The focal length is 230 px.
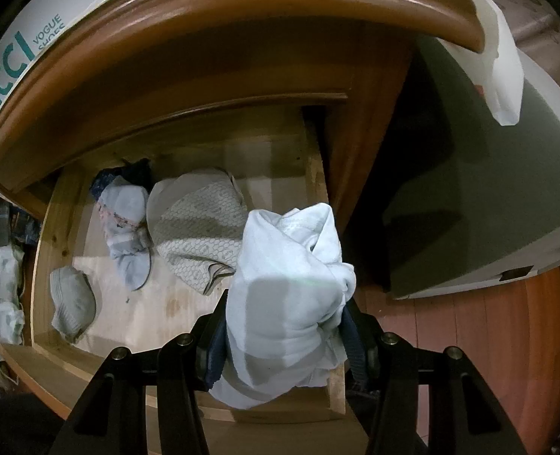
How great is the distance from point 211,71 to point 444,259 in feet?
0.856

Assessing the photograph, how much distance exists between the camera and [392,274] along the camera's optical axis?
1.140ft

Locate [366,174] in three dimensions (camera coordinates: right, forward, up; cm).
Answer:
(7.2, 18.1, 4.5)

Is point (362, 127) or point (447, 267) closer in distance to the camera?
point (362, 127)

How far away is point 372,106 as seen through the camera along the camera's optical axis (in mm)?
116

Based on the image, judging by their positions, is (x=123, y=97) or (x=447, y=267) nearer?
(x=123, y=97)

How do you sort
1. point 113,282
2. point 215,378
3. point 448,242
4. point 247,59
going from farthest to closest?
point 113,282, point 448,242, point 247,59, point 215,378

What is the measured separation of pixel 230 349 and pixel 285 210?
174mm

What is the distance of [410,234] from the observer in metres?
0.284

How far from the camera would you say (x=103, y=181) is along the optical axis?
0.237 meters

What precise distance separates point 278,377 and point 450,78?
0.280 meters

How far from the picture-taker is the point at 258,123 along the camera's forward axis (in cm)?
26.0

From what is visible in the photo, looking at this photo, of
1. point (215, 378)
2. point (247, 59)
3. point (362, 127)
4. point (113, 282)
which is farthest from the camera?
point (113, 282)

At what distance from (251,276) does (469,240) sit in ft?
0.640

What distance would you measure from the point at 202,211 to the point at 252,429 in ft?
0.611

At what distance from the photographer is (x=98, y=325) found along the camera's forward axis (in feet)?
0.681

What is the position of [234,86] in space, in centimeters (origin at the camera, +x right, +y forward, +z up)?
(-2.5, 10.4, 7.4)

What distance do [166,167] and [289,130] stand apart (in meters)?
0.170

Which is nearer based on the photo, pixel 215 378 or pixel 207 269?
pixel 215 378

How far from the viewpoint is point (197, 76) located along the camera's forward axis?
0.094 meters

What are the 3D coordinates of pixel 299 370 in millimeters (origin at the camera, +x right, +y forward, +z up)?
(8, 87, -62)

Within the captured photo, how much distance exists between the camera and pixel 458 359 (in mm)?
52

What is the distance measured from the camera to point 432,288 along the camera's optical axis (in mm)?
239
